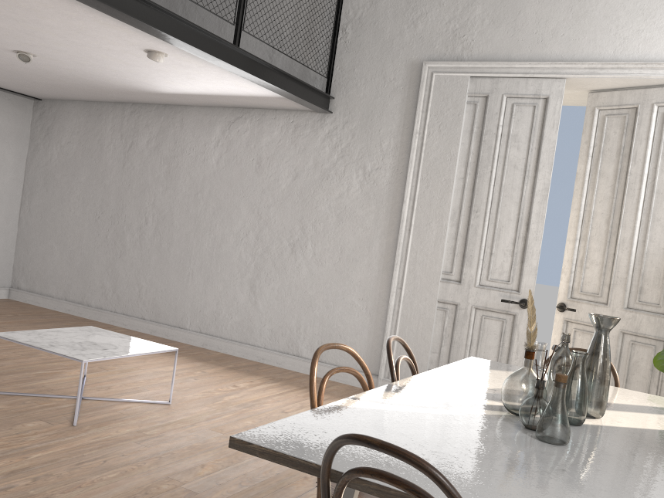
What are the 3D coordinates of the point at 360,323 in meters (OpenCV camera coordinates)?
(0.25, 0.68, 6.19)

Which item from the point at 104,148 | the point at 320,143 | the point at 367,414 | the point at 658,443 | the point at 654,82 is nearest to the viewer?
the point at 367,414

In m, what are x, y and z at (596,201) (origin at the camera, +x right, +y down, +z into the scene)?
(2.17, -0.39, 5.65)

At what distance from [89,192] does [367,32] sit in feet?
12.2

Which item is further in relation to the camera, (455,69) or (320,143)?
(320,143)

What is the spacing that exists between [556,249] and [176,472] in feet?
146

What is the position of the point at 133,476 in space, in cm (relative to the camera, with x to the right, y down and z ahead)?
(-98, 113, 337)

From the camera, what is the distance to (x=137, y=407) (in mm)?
4564

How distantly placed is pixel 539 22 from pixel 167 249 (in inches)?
167

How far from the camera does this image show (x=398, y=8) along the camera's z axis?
20.2ft

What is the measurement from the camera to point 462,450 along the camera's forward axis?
1.90 meters

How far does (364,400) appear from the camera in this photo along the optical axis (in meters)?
2.33

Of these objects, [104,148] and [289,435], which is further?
[104,148]

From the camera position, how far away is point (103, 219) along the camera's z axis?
7.71 m

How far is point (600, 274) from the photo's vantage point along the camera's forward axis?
5565mm

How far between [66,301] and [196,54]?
13.9 feet

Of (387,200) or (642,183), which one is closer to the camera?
(642,183)

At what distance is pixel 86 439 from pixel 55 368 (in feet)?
5.48

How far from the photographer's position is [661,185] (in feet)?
17.2

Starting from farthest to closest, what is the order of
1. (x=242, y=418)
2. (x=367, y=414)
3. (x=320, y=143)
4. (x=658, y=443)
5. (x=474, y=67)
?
1. (x=320, y=143)
2. (x=474, y=67)
3. (x=242, y=418)
4. (x=658, y=443)
5. (x=367, y=414)

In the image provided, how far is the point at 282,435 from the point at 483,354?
4161 mm

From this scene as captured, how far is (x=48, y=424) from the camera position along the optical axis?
13.0 feet

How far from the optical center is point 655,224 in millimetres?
5262
